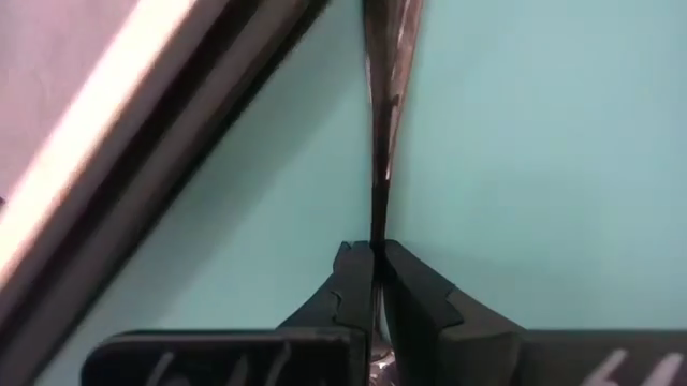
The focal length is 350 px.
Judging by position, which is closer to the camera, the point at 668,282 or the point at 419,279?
the point at 419,279

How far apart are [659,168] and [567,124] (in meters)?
0.033

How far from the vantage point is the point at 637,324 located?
4.55 inches

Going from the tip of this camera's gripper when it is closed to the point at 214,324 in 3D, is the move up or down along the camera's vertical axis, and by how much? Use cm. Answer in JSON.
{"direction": "down", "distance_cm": 2.7}

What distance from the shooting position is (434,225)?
4.26 inches

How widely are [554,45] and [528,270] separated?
0.223ft

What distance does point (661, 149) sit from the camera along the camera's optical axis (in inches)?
4.14

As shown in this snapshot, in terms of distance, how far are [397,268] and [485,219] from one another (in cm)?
3.9

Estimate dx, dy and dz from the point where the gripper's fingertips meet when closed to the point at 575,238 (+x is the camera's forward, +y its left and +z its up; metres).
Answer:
(0.001, -0.063, 0.006)

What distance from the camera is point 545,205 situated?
0.109 m

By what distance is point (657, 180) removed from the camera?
0.108 metres

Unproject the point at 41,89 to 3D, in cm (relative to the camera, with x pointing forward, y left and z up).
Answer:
(10.8, 9.6, 3.4)

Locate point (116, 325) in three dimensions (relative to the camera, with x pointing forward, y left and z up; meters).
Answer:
(0.130, 0.087, -0.049)

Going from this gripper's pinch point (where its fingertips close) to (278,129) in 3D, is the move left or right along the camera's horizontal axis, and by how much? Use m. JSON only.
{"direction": "left", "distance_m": 0.030}

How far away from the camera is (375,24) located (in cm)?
9.4

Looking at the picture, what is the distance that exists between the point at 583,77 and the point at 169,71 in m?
0.115

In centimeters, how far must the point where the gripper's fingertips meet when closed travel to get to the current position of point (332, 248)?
1.6

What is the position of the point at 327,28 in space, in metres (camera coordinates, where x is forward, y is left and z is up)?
(0.096, 0.005, 0.047)

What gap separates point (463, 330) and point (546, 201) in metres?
0.071

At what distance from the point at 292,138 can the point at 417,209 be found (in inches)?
1.72

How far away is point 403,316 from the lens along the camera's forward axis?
7.8cm

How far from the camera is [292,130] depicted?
10.4 cm

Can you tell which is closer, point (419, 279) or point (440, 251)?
point (419, 279)

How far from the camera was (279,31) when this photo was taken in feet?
0.308
